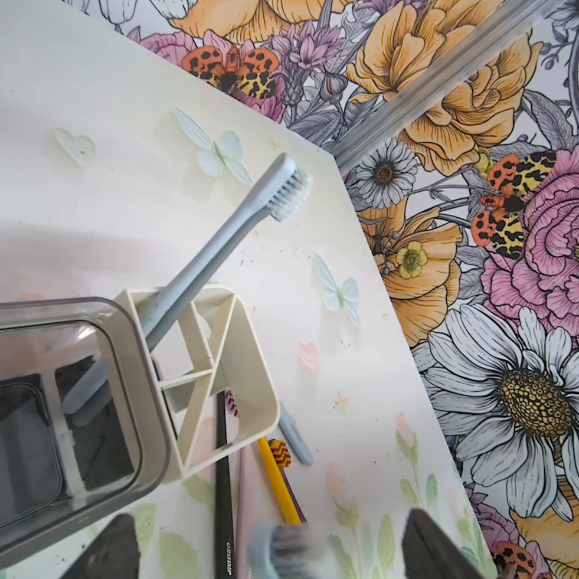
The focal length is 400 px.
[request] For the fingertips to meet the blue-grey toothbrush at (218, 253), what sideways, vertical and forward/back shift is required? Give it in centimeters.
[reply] Left 2.5 cm, up 2.9 cm, forward 11.0 cm.
